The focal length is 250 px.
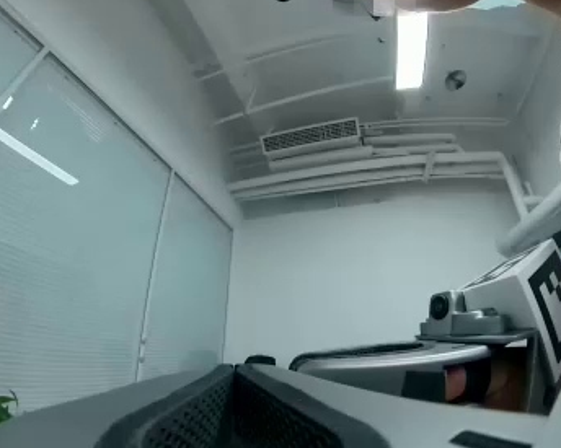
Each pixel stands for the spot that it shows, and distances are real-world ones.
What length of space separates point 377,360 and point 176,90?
2.237 metres

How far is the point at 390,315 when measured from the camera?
2.121m

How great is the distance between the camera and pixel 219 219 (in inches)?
91.02

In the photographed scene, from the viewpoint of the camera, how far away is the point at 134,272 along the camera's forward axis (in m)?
1.185

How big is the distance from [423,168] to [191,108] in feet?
7.378

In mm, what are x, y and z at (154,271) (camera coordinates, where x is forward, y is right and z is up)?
(1340, -762, -286)

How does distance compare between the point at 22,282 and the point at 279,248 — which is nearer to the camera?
the point at 22,282

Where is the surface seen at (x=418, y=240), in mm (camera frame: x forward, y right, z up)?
(2421, 1405, -148)

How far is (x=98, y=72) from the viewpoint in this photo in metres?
1.028

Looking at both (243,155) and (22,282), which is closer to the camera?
(22,282)

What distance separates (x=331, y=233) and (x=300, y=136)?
3.376ft

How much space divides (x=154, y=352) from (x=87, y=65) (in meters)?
1.699

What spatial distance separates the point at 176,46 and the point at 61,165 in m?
1.695

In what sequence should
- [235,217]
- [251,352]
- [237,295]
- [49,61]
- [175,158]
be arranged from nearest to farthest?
[49,61]
[175,158]
[251,352]
[237,295]
[235,217]

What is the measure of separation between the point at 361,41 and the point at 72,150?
2.278m

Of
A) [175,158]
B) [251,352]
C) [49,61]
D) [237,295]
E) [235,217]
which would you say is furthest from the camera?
[235,217]

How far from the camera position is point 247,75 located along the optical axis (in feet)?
6.849

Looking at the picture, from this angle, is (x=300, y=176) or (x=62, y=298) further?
(x=300, y=176)

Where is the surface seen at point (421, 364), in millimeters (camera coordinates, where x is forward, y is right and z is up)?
(103, 70, -65)

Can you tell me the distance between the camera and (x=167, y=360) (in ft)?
4.291

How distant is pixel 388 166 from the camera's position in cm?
237.1

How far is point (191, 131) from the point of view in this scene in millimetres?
1961

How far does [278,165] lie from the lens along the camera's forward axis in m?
2.425
